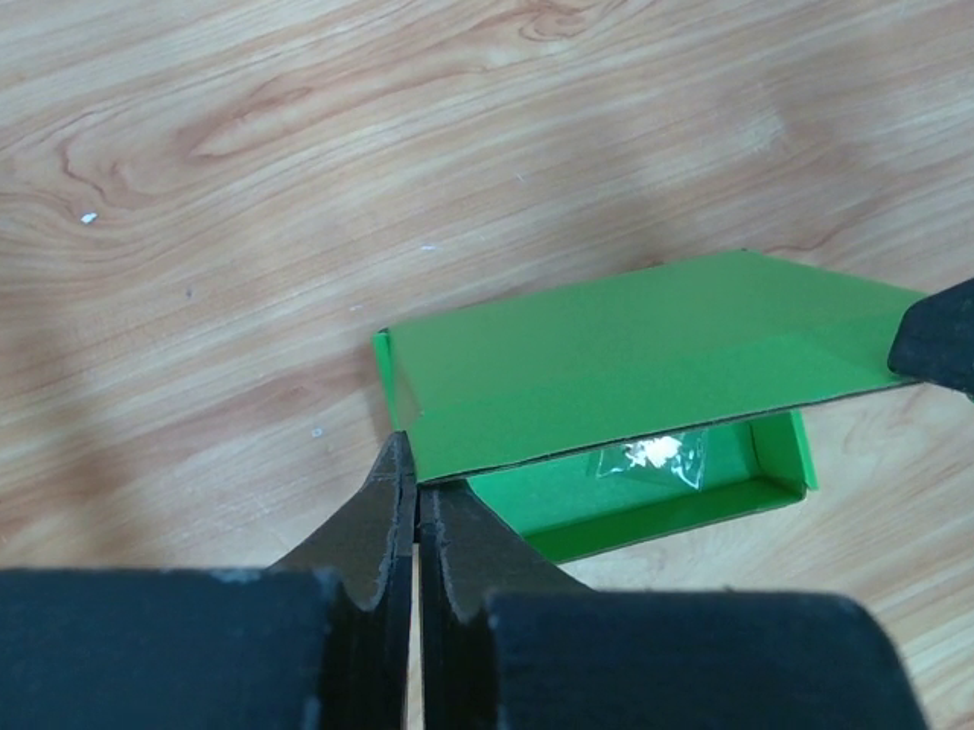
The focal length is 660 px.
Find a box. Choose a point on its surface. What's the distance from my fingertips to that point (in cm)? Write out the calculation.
Where the fingertips would meet: at (418, 448), depth ≈ 14.9 cm
Box: at (693, 345), depth ≈ 12.9 cm
Ahead = object depth - fingertip depth = 12.9 - 14.9 = -2.0 cm
Right of the fingertips ≈ 5.4 cm
Down from the fingertips ≈ -2.2 cm
Distance = √(ahead² + right² + down²) = √((-2.0)² + 5.4² + (-2.2)²) = 6.2 cm
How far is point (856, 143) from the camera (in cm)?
24.3
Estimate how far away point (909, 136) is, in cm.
24.4
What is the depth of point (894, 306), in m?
0.122
